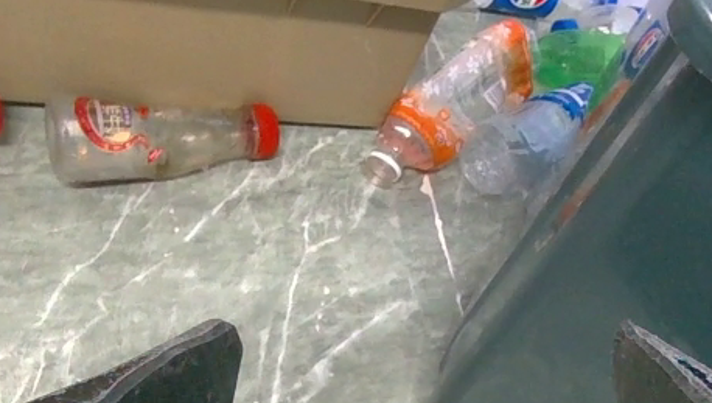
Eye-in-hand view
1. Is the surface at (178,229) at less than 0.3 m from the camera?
no
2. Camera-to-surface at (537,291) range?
0.271 m
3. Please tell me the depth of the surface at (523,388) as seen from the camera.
0.322 m
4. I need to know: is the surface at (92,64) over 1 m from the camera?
no
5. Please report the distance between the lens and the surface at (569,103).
0.571 m
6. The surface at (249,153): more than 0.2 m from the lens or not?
yes
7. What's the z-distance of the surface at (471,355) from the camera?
0.344 m
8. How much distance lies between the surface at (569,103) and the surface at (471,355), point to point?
0.308 m
